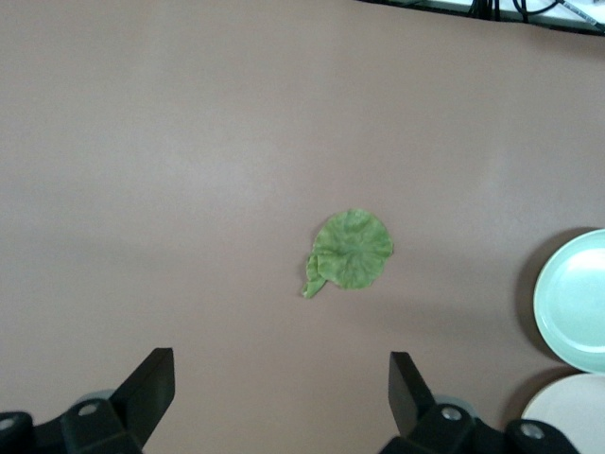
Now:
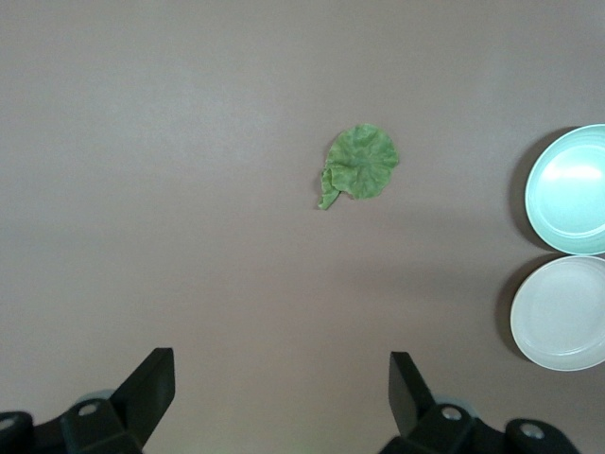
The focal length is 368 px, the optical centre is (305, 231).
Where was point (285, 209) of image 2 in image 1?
[265, 294]
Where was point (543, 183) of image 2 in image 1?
[554, 285]
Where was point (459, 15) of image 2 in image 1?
[463, 104]
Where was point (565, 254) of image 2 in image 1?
[580, 371]
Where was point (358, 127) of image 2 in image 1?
[350, 211]
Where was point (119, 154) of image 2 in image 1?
[94, 222]
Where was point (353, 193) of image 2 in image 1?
[340, 283]
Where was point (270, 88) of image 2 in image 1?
[259, 165]
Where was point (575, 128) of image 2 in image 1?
[593, 229]
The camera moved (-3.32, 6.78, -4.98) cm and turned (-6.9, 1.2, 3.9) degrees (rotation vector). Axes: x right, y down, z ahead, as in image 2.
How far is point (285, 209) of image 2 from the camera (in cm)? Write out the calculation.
In image 1: (265, 294)
Lens distortion: small
Without the rotation = (265, 294) rotated by (6.9, -1.2, -3.9) degrees = (261, 252)
Disparity in y = 252 - 209 = 43 px
Pixels from centre = 252 - 231 = 21 px
Depth = (focal length * move down - pixels from centre * move ahead) / disparity = (368 * 6.78 - 21 * (-4.98)) / 43 = (2495.04 - (-104.58)) / 43 = 2599.62 / 43 = 60.5 cm
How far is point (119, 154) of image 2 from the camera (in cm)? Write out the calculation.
In image 1: (94, 222)
Lens distortion: small
Without the rotation = (94, 222) rotated by (6.9, -1.2, -3.9) degrees = (80, 192)
Disparity in x = 80 - 119 = -39 px
Pixels from centre = 80 - 305 = -225 px
Depth = (focal length * move right - pixels from centre * move ahead) / disparity = (368 * (-3.32) - (-225) * (-4.98)) / (-39) = (-1221.76 - 1120.5) / (-39) = -2342.26 / (-39) = 60.1 cm
